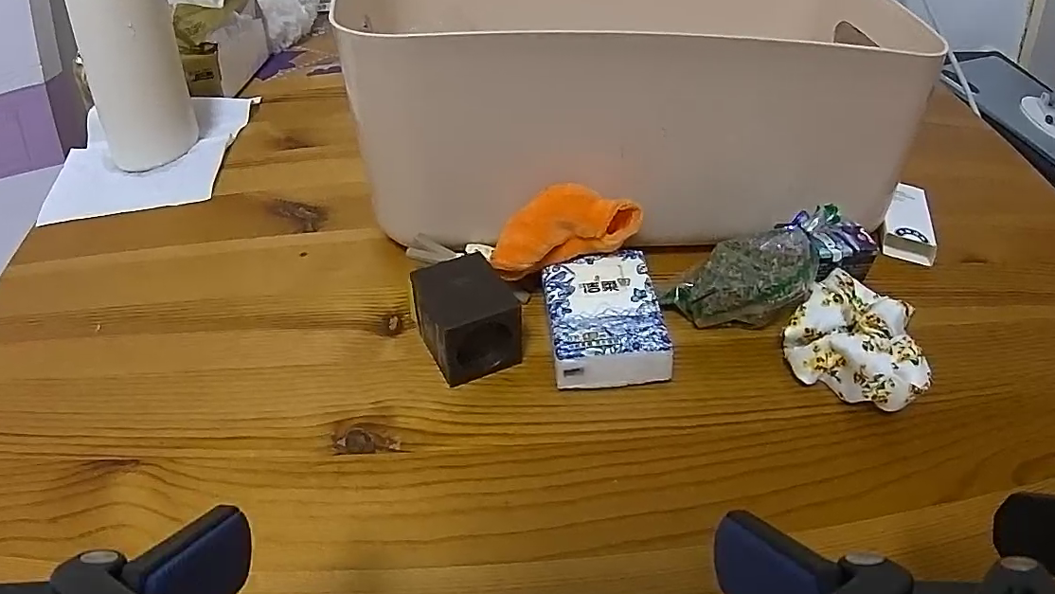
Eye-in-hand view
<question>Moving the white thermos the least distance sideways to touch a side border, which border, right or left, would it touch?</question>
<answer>left</answer>
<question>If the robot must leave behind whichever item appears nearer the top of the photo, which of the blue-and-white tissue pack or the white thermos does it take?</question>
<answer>the blue-and-white tissue pack</answer>
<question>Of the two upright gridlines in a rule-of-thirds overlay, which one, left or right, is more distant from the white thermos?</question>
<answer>right</answer>
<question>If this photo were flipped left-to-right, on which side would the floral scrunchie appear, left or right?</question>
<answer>left</answer>
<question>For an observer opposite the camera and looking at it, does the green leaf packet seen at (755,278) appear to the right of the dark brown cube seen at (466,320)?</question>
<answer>no</answer>
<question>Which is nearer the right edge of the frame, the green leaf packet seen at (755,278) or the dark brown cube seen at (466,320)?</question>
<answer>the green leaf packet</answer>
